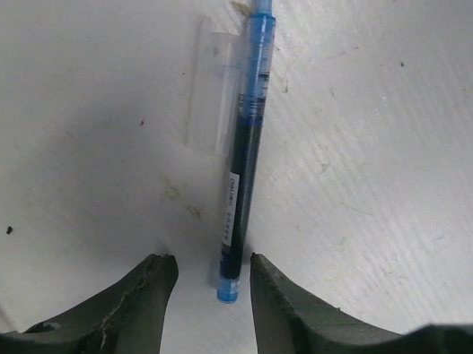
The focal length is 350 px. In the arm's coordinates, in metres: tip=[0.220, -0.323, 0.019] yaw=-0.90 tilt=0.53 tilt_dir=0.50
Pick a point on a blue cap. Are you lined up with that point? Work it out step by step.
Blue cap: at (228, 290)
Going straight down, the gripper lands at: (207, 257)
Offset right in the picture ≈ 0.009 m
Offset up in the picture ≈ -0.013 m
Picture right, in the arm's axes = (cos(yaw), sin(yaw)) = (cos(-0.90), sin(-0.90)) = (0.622, -0.783)
Picture up, in the arm's axes = (-sin(yaw), cos(yaw)) = (0.783, 0.622)
Move = offset right × picture right + offset up × picture up = 0.009 × (0.622, -0.783) + (-0.013) × (0.783, 0.622) = (-0.005, -0.015) m
New position = tip + move = (0.220, -0.323) + (-0.005, -0.015) = (0.215, -0.338) m
Length of the move = √((-0.005)² + (-0.015)²) = 0.016 m
Lined up (within 0.02 m)? 0.016 < 0.02, so yes
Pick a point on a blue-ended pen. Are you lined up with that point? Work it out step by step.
Blue-ended pen: at (262, 21)
Going straight down, the gripper lands at: (207, 257)
Offset right in the picture ≈ 0.017 m
Offset up in the picture ≈ 0.089 m
Picture right, in the arm's axes = (cos(yaw), sin(yaw)) = (cos(-0.90), sin(-0.90)) = (0.622, -0.783)
Picture up, in the arm's axes = (-sin(yaw), cos(yaw)) = (0.783, 0.622)
Move = offset right × picture right + offset up × picture up = 0.017 × (0.622, -0.783) + 0.089 × (0.783, 0.622) = (0.080, 0.042) m
New position = tip + move = (0.220, -0.323) + (0.080, 0.042) = (0.300, -0.281) m
Length of the move = √(0.080² + 0.042²) = 0.090 m
Lined up (within 0.02 m)? 0.090 ≥ 0.02, so no
